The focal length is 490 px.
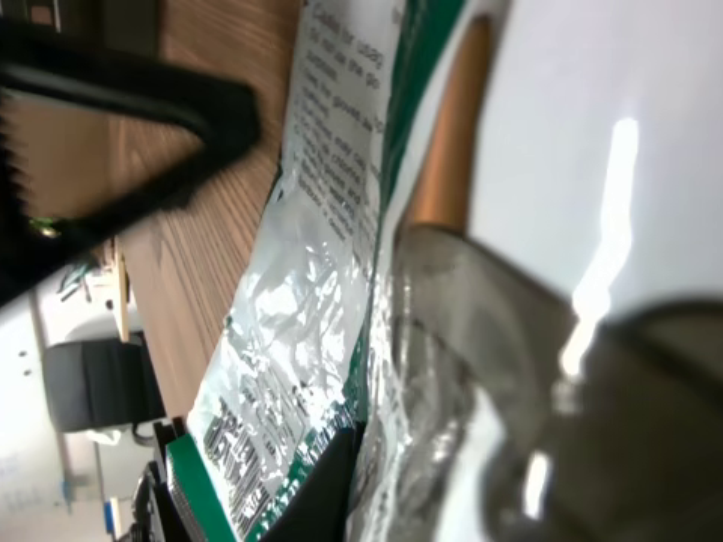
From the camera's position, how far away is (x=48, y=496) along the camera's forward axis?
296.3 cm

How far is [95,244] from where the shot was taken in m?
0.10

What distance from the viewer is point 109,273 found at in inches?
75.58

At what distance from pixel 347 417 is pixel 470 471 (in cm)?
3.8

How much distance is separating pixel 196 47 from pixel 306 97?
4.62 inches

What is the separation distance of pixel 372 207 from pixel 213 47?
0.14m

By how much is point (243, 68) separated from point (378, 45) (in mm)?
89

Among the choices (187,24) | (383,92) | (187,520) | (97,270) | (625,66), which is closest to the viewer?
(625,66)

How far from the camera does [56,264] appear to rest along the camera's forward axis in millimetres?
100

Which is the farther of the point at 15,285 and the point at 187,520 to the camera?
the point at 187,520

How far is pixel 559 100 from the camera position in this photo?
5.7cm

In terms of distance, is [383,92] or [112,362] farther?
[112,362]

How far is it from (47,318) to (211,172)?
275.0 cm

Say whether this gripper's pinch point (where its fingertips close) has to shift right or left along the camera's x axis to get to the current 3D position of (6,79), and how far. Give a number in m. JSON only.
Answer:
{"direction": "left", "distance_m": 0.073}

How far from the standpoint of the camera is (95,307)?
2.49 metres

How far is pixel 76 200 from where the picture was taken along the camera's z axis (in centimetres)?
64.1

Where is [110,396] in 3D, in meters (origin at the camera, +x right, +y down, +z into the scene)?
(-1.234, 0.621, 2.462)

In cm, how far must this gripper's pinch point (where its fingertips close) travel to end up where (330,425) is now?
2.4

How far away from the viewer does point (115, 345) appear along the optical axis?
2464 mm

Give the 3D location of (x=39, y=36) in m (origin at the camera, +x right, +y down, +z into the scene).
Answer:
(-0.062, -0.045, 0.097)

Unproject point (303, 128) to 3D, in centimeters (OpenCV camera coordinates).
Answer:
(-1.4, -3.6, 12.3)

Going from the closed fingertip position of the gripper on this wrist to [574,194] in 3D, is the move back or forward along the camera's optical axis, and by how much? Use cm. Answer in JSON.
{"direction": "back", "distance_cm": 3.8}

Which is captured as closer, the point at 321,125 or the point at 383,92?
the point at 383,92

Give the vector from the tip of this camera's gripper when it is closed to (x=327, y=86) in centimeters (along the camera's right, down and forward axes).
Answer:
(-1.2, -7.6, 1.5)

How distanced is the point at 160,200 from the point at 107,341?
8.781 feet

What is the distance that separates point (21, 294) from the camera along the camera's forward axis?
0.318ft

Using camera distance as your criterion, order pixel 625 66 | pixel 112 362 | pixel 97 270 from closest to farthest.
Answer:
pixel 625 66, pixel 97 270, pixel 112 362
